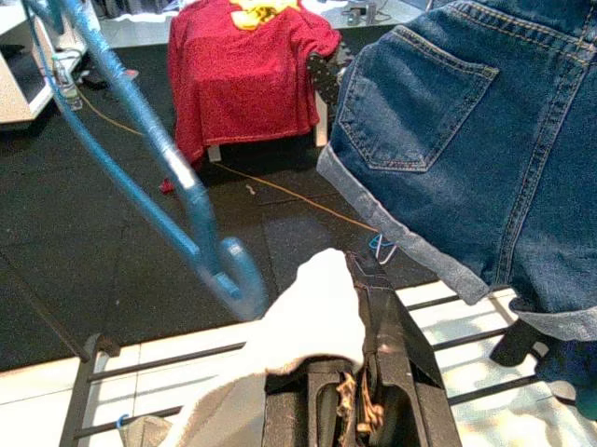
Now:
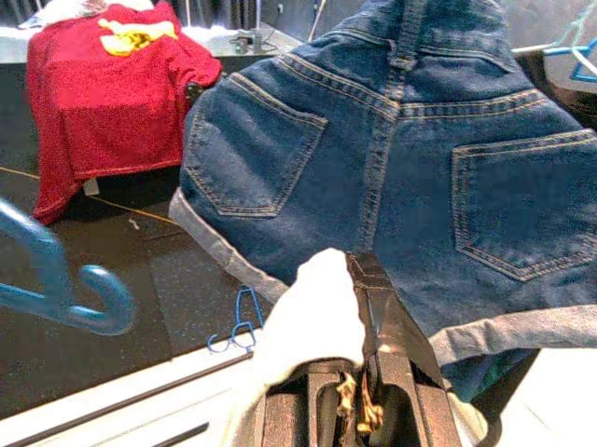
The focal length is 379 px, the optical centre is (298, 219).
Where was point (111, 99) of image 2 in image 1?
[238, 71]
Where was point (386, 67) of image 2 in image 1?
[584, 5]
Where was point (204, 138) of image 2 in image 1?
[360, 93]
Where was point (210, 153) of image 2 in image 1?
[365, 108]
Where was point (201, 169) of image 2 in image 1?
[356, 123]
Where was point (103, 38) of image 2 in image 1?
[233, 14]
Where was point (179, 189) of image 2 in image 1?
[329, 144]
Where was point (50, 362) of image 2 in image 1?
[182, 303]
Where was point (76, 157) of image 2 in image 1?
[205, 125]
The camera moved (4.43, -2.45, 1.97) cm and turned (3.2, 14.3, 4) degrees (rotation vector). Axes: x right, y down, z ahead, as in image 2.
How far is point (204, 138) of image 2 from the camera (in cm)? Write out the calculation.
In image 1: (360, 93)
Lens distortion: small
Corrected for the turn = (360, 93) rotated by (-3.2, -14.3, -4) degrees = (257, 116)
Disparity in x = 257 - 204 = 53 px
Pixels from centre = 257 - 298 = -41 px
Depth = (focal length * move right - pixels from centre * move ahead) / disparity = (379 * 4.43 - (-41) * 1.97) / 53 = (1678.97 - (-80.77)) / 53 = 1759.74 / 53 = 33.2 cm
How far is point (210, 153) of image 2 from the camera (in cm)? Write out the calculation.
In image 1: (365, 108)
Lens distortion: small
Corrected for the turn = (365, 108) rotated by (-3.2, -14.3, -4) degrees = (262, 131)
Disparity in x = 262 - 210 = 52 px
Pixels from centre = 262 - 298 = -36 px
Depth = (focal length * move right - pixels from centre * move ahead) / disparity = (379 * 4.43 - (-36) * 1.97) / 52 = (1678.97 - (-70.92)) / 52 = 1749.89 / 52 = 33.7 cm
